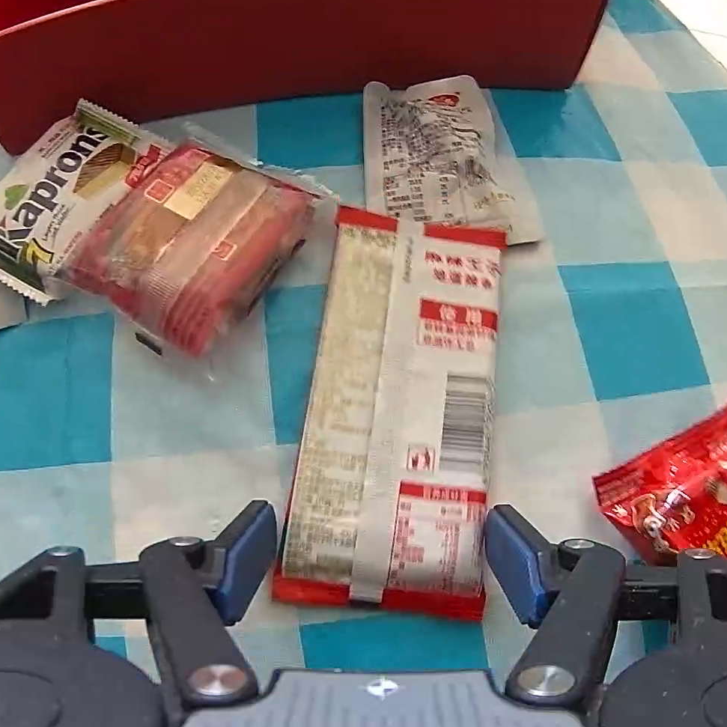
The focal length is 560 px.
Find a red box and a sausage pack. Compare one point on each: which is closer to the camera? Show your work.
Red box: pixel (515, 19), depth ≈ 19.8 cm
Sausage pack: pixel (390, 481), depth ≈ 16.1 cm
Depths: 16.1 < 19.8
Answer: sausage pack
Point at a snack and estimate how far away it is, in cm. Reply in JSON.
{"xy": [90, 157], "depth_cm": 18.6}
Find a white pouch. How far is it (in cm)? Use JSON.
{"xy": [440, 160], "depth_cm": 20.2}
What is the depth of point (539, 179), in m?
0.22
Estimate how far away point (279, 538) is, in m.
0.16
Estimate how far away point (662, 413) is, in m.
0.19
